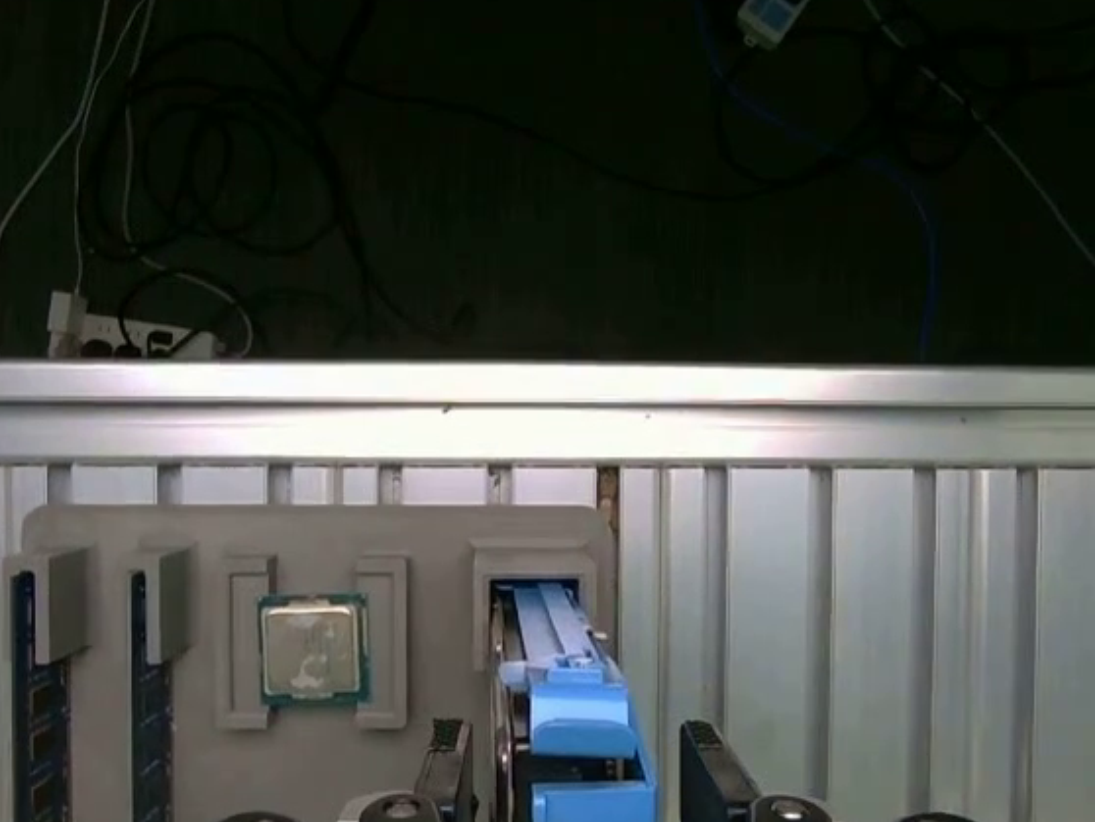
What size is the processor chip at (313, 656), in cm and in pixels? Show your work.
Actual size ≈ 3.6 cm
Opposite edges: (311, 597), (315, 703)
Size in the image = √((315 - 311)² + (703 - 597)²) = 106 px
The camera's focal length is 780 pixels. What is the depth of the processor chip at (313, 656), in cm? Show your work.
Depth = focal length · actual size / size in the image = 780 · 3.6 / 106 = 26.5 cm
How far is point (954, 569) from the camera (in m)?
0.290
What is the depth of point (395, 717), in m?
0.265
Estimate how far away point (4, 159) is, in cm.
109.9
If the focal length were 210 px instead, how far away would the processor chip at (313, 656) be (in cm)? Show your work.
Depth = focal length · actual size / size in the image = 210 · 3.6 / 106 = 7.1 cm
